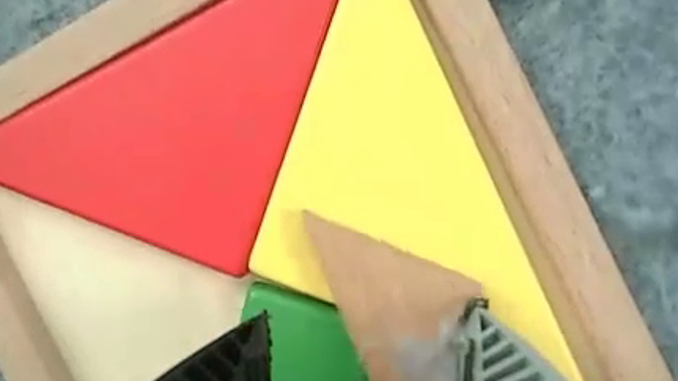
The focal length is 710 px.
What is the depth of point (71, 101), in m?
0.141
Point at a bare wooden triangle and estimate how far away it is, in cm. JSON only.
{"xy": [379, 312], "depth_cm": 12.3}
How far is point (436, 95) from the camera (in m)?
0.129
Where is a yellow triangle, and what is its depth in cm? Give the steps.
Pixel: (384, 161)
Edge pixels: (250, 258), (480, 154)
Size in pixels = sqrt((480 - 250)^2 + (258 - 154)^2) = 252 px
True size ≈ 4.7 cm
Distance = focal length * true size / size in pixels = 710 * 4.7 / 252 = 13.2 cm
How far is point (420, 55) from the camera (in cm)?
12.8
